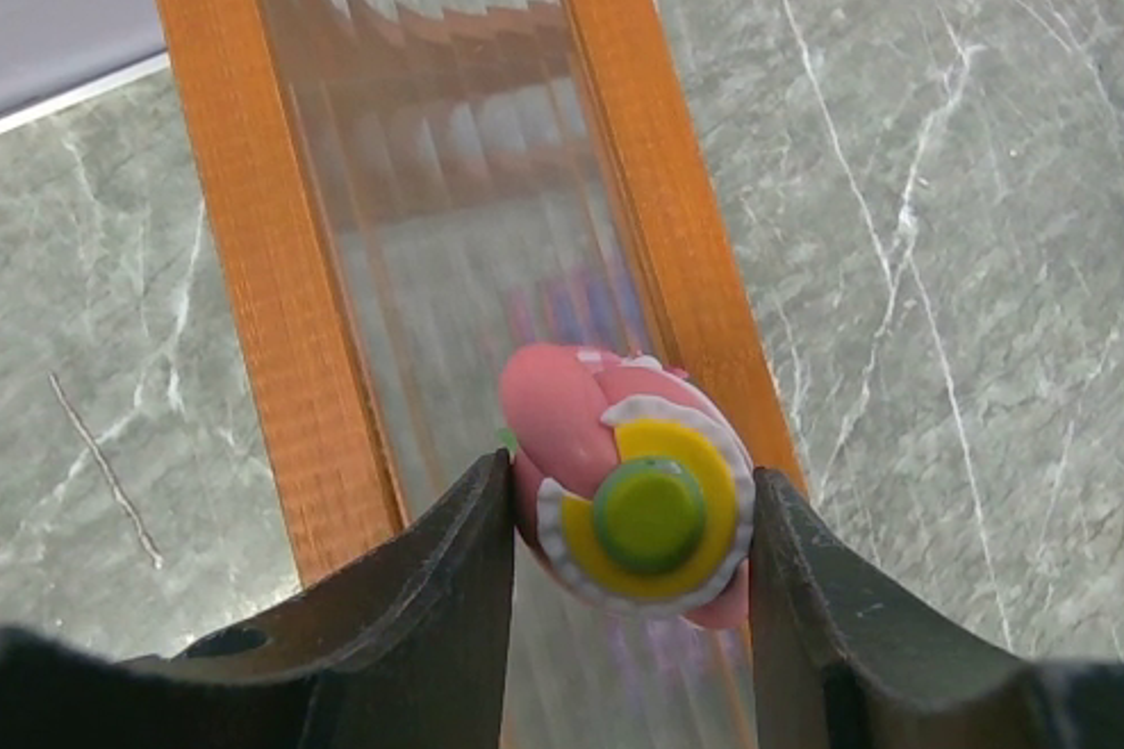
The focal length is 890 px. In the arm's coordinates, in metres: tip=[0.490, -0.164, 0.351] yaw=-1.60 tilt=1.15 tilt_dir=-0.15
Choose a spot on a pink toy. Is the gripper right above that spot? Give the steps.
Pink toy: at (638, 492)
Where the gripper would land: (642, 484)
Offset right in the picture ≈ -0.005 m
Offset up in the picture ≈ -0.003 m
Picture right, in the arm's axes = (cos(yaw), sin(yaw)) = (cos(-1.60), sin(-1.60)) = (-0.029, -1.000)
Picture up, in the arm's axes = (-sin(yaw), cos(yaw)) = (1.000, -0.029)
Move = offset right × picture right + offset up × picture up = -0.005 × (-0.029, -1.000) + (-0.003) × (1.000, -0.029) = (-0.003, 0.005) m
Target = tip + move = (0.490, -0.164) + (-0.003, 0.005) = (0.487, -0.159) m
Distance to move = √((-0.003)² + 0.005²) = 0.006 m
Lined up (within 0.02 m)? 0.006 < 0.02, so yes
